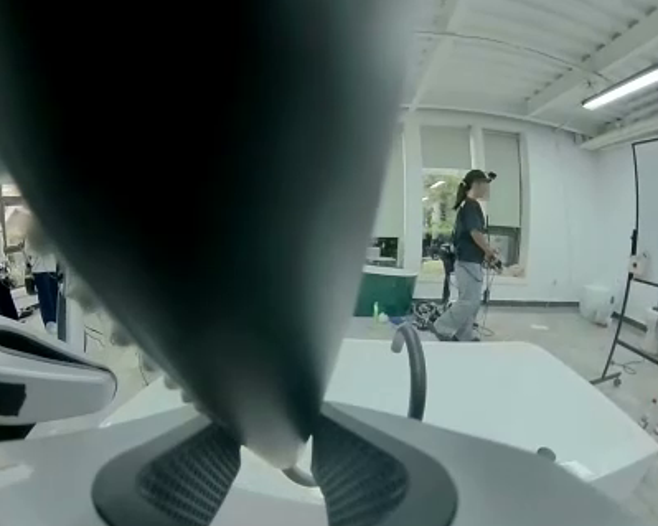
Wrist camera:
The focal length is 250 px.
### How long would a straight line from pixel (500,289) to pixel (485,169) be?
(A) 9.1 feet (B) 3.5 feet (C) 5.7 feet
C

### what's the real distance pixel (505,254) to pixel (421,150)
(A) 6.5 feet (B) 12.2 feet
A

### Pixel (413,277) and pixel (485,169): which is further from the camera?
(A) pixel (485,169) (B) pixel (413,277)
A

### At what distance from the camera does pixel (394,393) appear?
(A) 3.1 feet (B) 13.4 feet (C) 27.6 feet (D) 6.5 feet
A

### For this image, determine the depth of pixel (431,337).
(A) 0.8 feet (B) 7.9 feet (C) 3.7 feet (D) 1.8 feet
B

